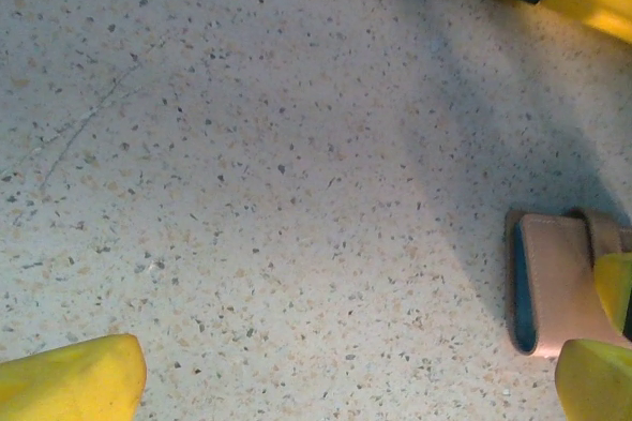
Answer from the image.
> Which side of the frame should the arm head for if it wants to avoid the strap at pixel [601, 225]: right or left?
Left
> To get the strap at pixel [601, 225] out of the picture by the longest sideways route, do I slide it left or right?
Left
